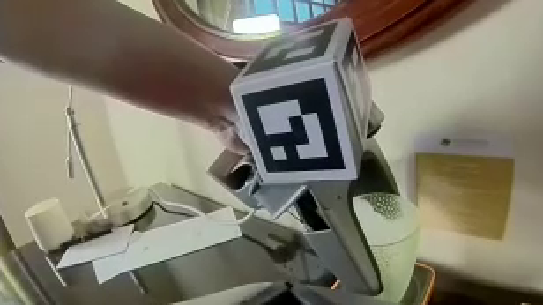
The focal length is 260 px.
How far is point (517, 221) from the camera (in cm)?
21.9
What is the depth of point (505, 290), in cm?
22.8
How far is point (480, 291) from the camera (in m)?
0.238
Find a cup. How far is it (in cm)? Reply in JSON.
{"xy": [392, 233], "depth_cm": 21.4}
